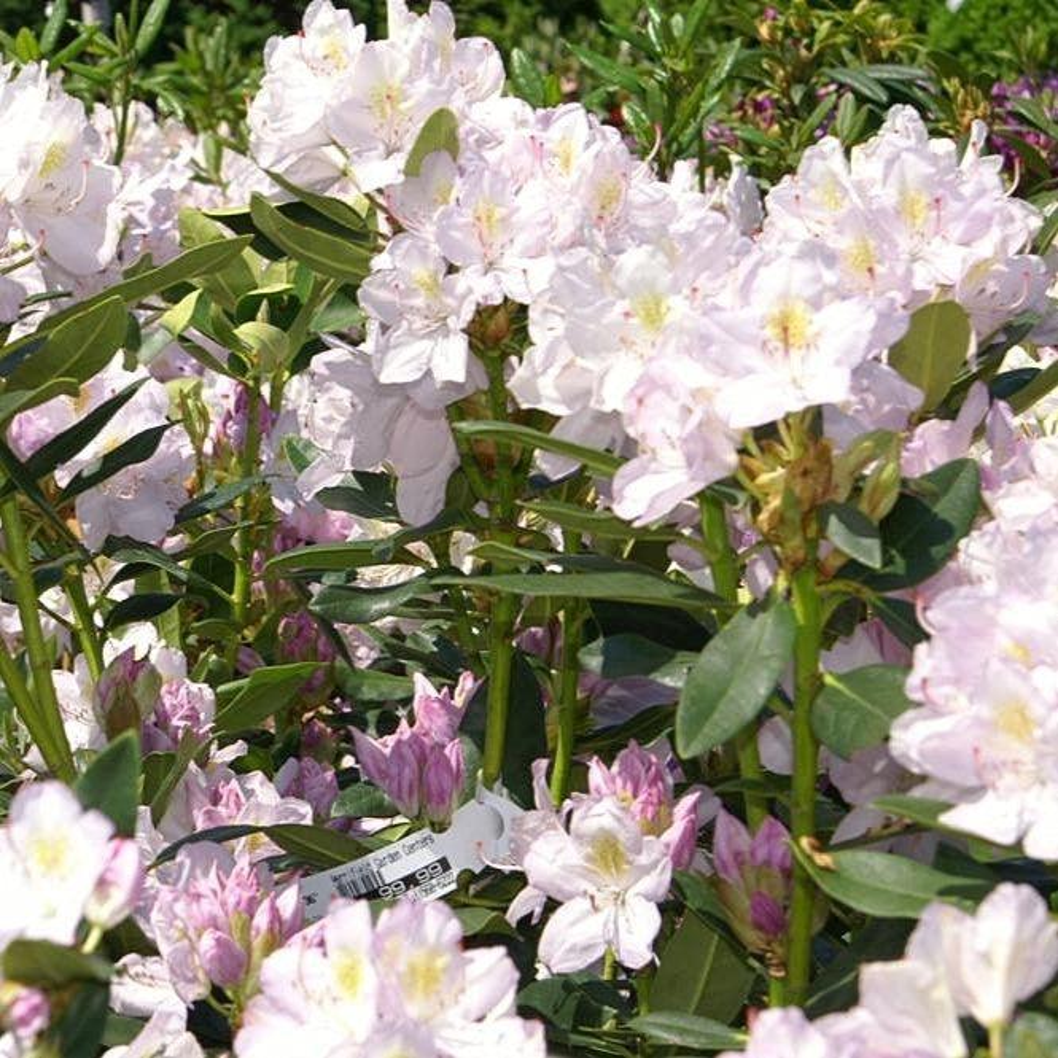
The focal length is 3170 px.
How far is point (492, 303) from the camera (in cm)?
137.8
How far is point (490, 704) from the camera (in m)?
1.52
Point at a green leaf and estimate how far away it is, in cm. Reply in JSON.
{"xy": [594, 584], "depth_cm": 129.7}
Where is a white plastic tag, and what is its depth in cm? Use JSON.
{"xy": [420, 859], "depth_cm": 144.7}
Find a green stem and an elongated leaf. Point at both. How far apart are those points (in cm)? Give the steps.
Green stem: pixel (802, 770), depth: about 128.6 cm
Elongated leaf: pixel (890, 883), depth: about 122.5 cm
Difference in the image plane: about 4.8 cm
Depth difference = 128.6 - 122.5 = 6.1 cm
Straight-line distance = sqrt(difference in the image plane^2 + depth difference^2) = sqrt(4.8^2 + 6.1^2) = 7.8 cm
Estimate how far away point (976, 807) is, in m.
1.17
